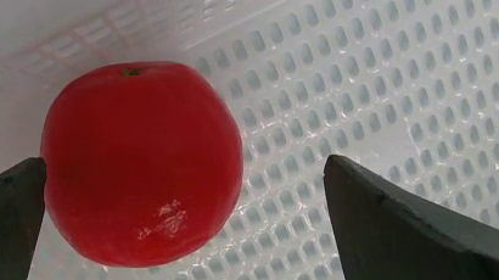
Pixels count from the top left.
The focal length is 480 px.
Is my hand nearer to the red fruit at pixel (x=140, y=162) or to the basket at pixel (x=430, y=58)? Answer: The red fruit.
